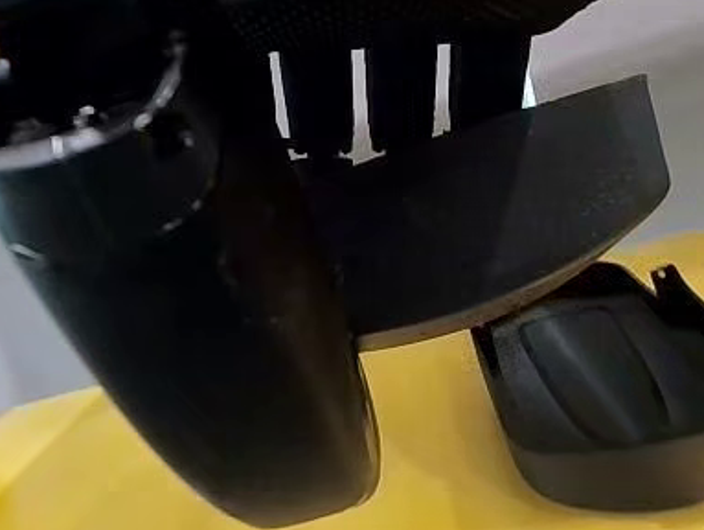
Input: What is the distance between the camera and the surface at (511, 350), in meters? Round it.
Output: ~0.32 m
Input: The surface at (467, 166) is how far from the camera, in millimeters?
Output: ~85 mm
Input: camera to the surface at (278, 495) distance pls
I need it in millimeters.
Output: ~78 mm
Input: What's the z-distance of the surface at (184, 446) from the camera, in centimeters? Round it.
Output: ~7 cm
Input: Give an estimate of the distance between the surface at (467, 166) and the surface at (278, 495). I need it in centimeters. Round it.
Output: ~5 cm
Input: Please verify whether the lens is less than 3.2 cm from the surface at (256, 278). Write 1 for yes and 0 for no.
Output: 0
